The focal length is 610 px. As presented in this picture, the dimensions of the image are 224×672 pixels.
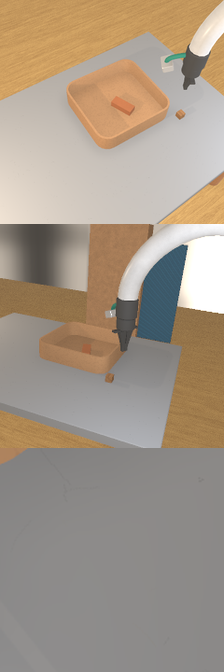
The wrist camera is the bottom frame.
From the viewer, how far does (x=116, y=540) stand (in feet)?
0.632

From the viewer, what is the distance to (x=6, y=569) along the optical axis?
19.4 cm

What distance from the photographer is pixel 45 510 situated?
18.9 centimetres

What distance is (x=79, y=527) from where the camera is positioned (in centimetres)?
19.1

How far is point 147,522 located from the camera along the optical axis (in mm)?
191
